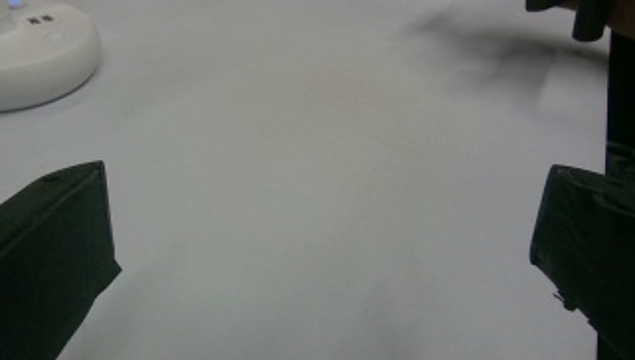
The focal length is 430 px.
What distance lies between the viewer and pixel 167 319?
6.31 inches

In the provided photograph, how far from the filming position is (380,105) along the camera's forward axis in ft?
0.99

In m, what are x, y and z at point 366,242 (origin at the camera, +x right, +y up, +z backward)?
(0.023, -0.029, -0.206)

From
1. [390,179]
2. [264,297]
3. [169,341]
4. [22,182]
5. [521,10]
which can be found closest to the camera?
[169,341]

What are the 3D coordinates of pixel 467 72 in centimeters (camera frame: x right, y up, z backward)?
(12.3, 8.9, -36.2)

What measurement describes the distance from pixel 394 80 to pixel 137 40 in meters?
0.21

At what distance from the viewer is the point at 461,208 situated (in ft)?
0.77

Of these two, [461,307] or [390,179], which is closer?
[461,307]

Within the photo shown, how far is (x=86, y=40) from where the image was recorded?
0.26 m

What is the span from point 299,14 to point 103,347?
1.145ft

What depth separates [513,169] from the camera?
0.876 ft

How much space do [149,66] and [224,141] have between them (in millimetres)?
105

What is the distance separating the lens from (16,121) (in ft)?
0.76

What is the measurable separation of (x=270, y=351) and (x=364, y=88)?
0.21m

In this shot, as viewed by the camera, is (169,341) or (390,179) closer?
(169,341)

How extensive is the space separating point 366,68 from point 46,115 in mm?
230

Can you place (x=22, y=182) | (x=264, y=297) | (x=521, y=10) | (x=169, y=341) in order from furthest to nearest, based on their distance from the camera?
1. (x=521, y=10)
2. (x=22, y=182)
3. (x=264, y=297)
4. (x=169, y=341)

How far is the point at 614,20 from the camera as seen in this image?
38.7 cm

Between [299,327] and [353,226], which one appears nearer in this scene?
[299,327]

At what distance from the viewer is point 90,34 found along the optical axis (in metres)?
0.27

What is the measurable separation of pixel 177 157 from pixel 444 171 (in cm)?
15.2

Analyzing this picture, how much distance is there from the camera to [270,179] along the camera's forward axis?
0.750 feet

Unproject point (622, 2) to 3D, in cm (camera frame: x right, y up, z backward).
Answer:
(25.2, 14.7, -37.1)
